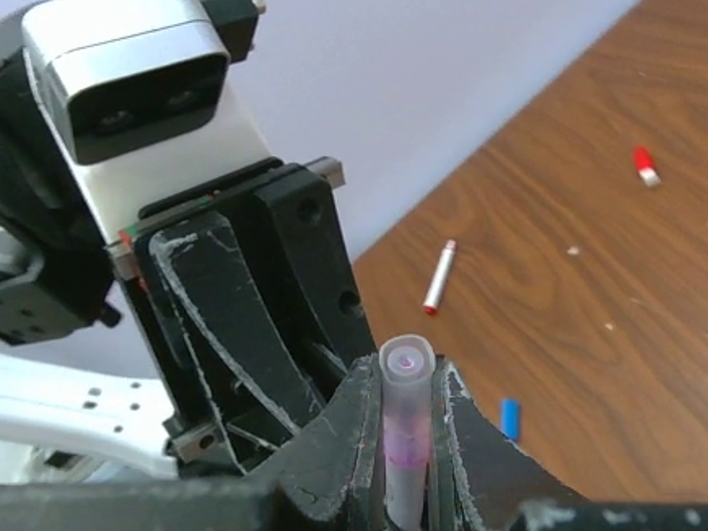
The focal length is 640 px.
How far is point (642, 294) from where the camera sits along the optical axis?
449 mm

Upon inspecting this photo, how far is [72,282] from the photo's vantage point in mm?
290

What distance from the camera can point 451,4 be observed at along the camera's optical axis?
659mm

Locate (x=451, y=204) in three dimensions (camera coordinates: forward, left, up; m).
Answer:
(0.675, -0.104, 0.064)

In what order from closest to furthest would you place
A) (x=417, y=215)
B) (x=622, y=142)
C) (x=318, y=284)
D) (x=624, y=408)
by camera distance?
1. (x=318, y=284)
2. (x=624, y=408)
3. (x=622, y=142)
4. (x=417, y=215)

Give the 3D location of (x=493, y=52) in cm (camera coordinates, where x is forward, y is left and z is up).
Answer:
(69.4, -15.2, 23.0)

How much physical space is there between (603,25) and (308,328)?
0.626m

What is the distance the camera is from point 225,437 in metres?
0.221

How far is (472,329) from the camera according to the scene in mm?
545

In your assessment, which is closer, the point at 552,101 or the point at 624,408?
the point at 624,408

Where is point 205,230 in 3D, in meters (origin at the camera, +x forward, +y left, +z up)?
(0.183, 0.041, 0.010)

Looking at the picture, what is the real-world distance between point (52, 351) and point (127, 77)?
670 millimetres

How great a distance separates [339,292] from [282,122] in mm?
509

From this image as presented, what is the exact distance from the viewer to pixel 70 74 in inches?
5.95

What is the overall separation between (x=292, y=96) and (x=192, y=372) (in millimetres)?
499

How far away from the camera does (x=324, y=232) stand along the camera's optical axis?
0.201 metres

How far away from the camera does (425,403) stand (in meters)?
0.126

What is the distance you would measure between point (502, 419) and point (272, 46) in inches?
16.42

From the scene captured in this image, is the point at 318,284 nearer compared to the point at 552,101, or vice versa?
the point at 318,284

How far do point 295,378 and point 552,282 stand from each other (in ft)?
1.219

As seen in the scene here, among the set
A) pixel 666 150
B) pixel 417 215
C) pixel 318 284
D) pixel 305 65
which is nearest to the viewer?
pixel 318 284

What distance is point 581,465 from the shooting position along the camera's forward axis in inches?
15.89

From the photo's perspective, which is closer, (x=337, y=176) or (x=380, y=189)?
(x=337, y=176)
